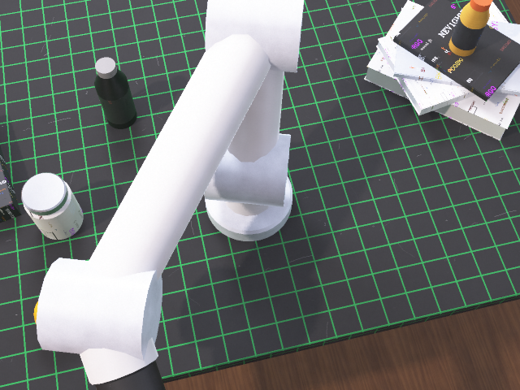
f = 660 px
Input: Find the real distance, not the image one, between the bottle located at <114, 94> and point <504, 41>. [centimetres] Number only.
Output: 63.4
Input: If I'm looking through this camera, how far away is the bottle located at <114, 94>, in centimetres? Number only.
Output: 100.7
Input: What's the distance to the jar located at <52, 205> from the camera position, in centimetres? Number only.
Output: 91.7
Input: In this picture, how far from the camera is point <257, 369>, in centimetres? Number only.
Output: 173.0
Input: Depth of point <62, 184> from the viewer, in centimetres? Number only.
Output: 93.2
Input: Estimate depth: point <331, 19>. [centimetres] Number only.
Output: 119.9
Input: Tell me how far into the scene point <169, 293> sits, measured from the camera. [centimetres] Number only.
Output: 96.6
